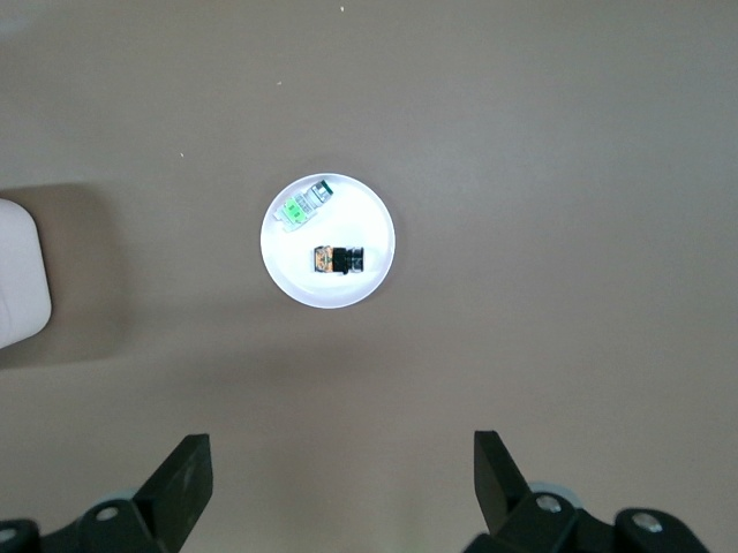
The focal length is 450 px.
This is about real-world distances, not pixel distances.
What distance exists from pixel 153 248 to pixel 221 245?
0.099 metres

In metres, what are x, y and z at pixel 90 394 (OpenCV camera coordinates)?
(-0.419, 0.174, 0.659)

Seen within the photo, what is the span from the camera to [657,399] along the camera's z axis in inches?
25.31

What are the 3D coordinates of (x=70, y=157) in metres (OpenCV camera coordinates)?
(-0.421, -0.170, 0.620)

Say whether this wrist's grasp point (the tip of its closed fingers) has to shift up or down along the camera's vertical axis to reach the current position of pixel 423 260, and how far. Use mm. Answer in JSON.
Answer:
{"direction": "up", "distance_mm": 84}

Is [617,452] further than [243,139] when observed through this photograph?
Yes

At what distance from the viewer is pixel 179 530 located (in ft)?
0.405

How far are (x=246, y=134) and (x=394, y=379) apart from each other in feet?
1.325

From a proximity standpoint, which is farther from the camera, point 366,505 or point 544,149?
point 366,505

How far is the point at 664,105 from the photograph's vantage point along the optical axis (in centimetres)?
59.6

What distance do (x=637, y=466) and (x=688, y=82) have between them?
21.50 inches

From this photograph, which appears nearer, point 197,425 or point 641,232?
point 641,232

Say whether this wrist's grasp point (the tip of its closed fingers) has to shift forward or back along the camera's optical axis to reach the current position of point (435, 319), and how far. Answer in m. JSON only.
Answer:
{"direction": "forward", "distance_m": 0.472}

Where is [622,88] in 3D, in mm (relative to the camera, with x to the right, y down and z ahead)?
(337, -256, 594)

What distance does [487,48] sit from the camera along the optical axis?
592 mm

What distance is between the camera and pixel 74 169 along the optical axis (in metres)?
0.622

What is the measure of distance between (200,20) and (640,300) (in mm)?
720

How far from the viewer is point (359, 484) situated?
66.7 centimetres

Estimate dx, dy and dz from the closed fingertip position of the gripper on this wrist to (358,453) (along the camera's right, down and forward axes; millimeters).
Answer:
(-9, 201, 498)

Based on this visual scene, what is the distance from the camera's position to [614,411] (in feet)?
2.121

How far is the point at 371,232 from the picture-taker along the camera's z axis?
0.621 meters

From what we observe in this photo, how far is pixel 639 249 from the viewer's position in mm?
619

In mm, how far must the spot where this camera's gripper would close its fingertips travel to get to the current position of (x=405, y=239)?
478

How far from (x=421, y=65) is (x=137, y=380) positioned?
1.985ft

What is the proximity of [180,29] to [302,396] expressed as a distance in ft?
1.762
